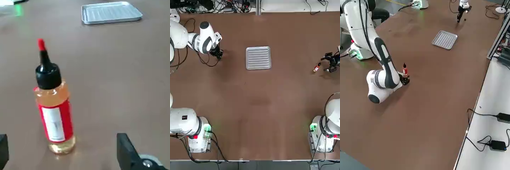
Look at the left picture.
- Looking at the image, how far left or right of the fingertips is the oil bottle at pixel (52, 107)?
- Left by 1.1cm.
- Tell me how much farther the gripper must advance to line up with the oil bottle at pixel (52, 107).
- 1.7cm.
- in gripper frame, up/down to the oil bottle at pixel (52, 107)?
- Up by 1.8cm.
